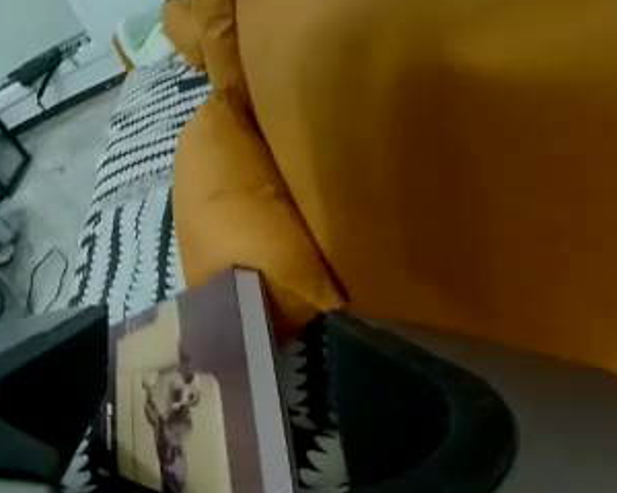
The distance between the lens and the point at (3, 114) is 4.9 feet.
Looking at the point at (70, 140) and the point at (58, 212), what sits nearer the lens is the point at (58, 212).
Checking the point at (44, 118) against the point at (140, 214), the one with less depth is the point at (140, 214).
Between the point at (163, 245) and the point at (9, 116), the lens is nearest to the point at (163, 245).
